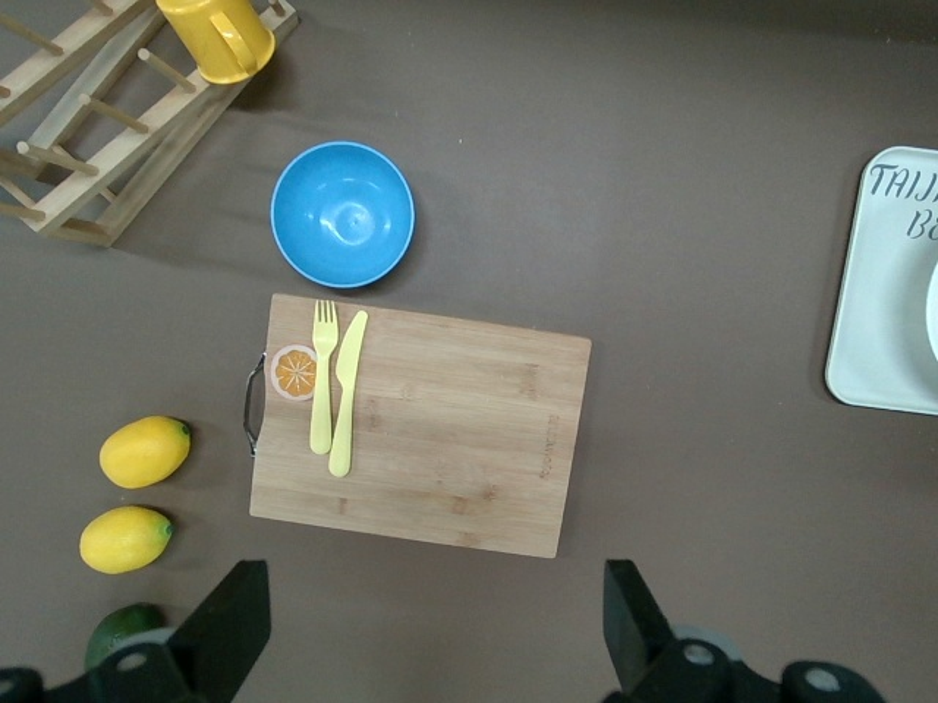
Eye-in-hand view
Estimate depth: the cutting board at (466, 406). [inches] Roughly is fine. 23 in.
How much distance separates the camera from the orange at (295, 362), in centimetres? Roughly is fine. 58 cm.
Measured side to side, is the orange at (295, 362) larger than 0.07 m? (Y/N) N.
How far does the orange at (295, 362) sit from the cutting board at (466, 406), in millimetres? 182 mm.
